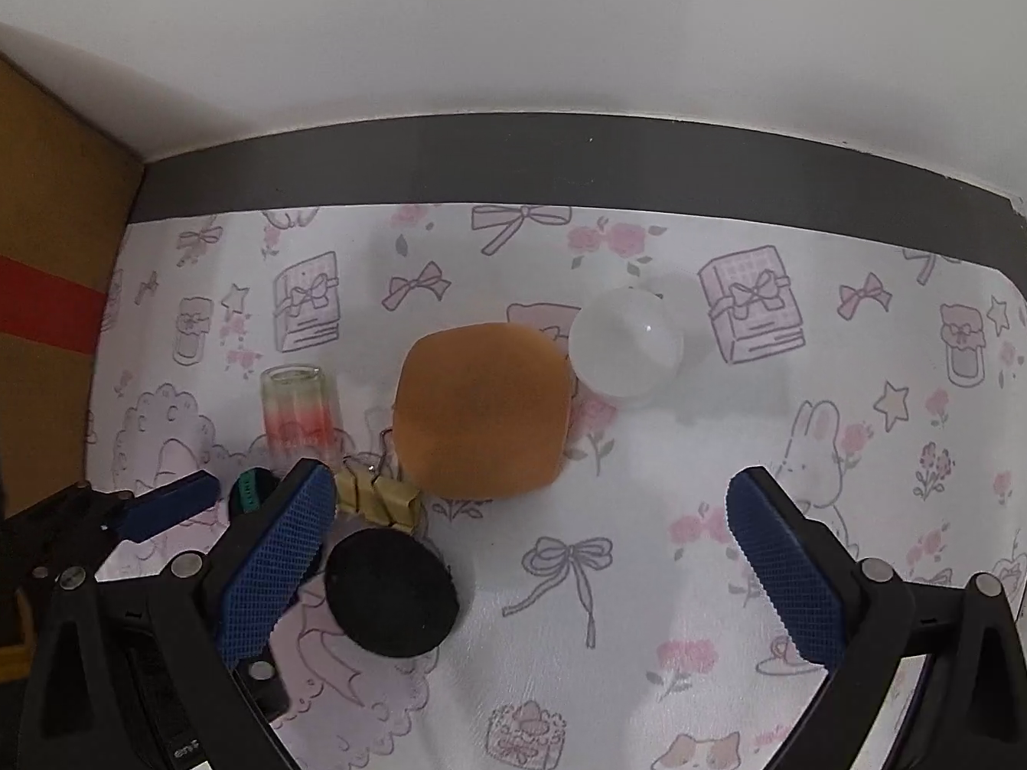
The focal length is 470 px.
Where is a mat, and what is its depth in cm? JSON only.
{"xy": [681, 614], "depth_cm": 14.4}
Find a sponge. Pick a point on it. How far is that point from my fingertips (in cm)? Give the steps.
Where the fingertips would meet: pixel (533, 465), depth ≈ 12.9 cm
Sponge: pixel (482, 415), depth ≈ 15.6 cm
Forward = object depth − fingertip depth = 15.6 − 12.9 = 2.7 cm
Right of the fingertips ≈ -1.7 cm
Down from the fingertips ≈ -1.0 cm
Straight-line distance = √(forward² + right² + down²) = √(2.7² + (-1.7)² + (-1.0)²) = 3.3 cm
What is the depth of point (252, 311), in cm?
20.0
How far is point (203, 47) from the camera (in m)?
0.151
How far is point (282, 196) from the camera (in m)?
0.213
